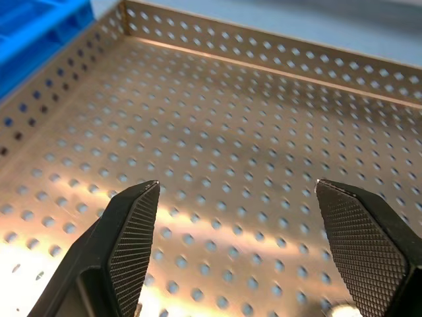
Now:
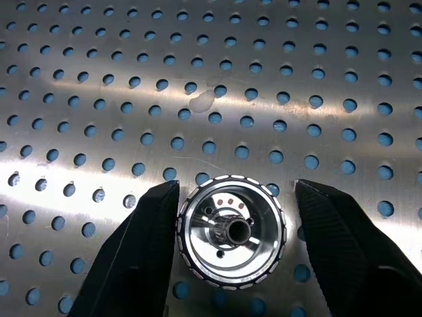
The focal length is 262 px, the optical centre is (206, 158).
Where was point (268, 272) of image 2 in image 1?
out of view
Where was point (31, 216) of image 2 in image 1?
out of view
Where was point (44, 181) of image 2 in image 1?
out of view
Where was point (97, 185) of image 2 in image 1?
out of view
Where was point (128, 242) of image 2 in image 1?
on the gripper
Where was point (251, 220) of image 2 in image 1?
out of view
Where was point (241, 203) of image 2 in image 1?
out of view
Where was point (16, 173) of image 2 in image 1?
out of view
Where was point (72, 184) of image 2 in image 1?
out of view
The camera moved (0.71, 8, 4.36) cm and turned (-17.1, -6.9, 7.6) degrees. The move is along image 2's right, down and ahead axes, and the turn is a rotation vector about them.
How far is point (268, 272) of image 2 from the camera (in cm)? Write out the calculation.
Same point in image 1: out of view, so can't triangulate
Depth ≈ 9.6 cm
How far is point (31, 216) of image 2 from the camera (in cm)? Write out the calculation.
Same point in image 1: out of view, so can't triangulate
Depth ≈ 13.0 cm
